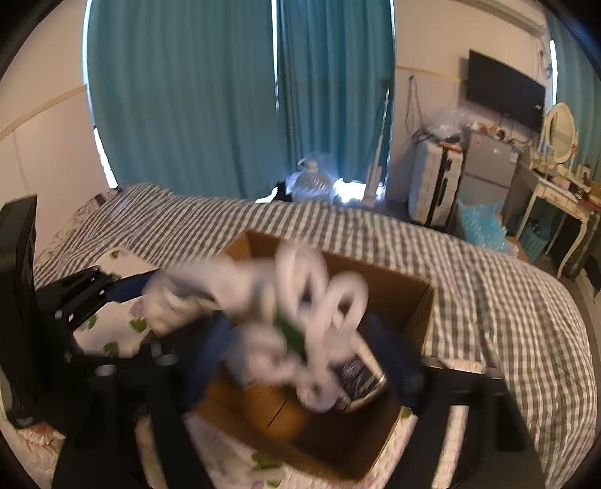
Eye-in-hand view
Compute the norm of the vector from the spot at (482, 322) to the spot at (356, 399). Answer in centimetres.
25.8 cm

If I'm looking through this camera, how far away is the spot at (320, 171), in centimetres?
139.2 cm

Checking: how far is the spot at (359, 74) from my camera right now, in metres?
1.386 m

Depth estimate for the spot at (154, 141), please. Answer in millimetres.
837 mm

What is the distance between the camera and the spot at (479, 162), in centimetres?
105.7 cm

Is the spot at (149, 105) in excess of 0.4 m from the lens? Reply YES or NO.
YES

